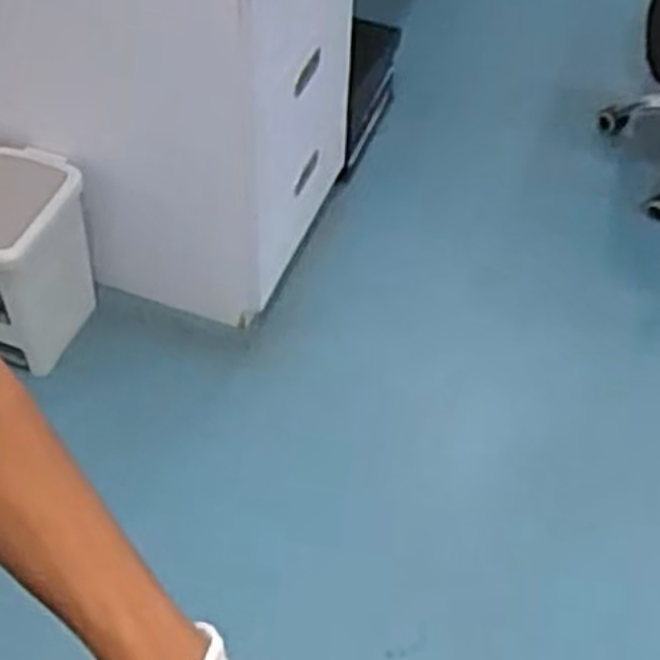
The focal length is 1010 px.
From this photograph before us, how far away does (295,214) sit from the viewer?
177.0 centimetres

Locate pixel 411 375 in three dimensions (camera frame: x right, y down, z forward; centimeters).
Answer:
(14.6, 8.0, 190.5)

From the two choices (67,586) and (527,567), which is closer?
(67,586)

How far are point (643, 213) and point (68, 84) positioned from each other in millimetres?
1141

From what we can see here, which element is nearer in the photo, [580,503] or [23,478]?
[23,478]

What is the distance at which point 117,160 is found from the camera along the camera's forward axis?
169.0 cm

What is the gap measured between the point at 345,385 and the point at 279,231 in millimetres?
313

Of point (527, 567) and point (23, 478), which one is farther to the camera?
point (527, 567)

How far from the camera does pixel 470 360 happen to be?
192.8cm

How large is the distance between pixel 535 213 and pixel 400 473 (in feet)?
2.123

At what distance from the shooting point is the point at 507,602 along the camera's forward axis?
5.251 ft

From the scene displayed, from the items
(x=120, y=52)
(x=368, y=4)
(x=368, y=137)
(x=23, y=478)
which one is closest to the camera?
(x=23, y=478)

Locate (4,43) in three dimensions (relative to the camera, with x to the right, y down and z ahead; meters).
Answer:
(-0.530, -0.468, 1.572)

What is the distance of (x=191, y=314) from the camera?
73.11 inches

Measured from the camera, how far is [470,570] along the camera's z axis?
1.648m

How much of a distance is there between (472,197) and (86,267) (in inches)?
31.93

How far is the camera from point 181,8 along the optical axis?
1.454 m

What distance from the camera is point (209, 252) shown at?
1773mm

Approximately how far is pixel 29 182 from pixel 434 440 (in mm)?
830

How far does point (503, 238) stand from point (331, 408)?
531mm

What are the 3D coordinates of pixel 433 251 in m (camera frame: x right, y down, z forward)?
(0.205, -0.162, 2.066)

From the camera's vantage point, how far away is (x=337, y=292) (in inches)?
77.63

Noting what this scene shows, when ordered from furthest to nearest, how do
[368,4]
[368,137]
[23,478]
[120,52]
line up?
[368,4] → [368,137] → [120,52] → [23,478]
